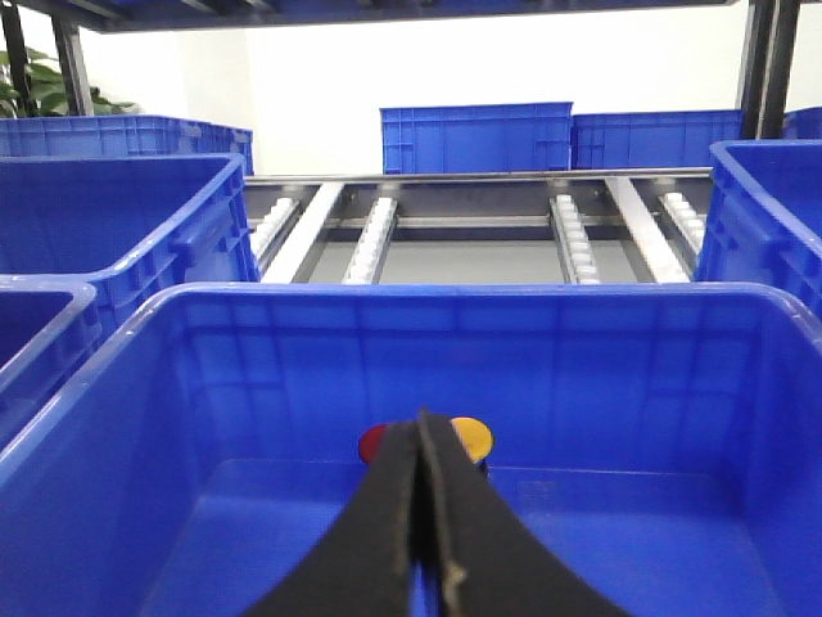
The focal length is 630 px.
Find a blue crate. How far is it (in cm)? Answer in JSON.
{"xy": [486, 138], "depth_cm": 146.5}
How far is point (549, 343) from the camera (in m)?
0.444
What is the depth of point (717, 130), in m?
1.743
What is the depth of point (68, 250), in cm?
83.5
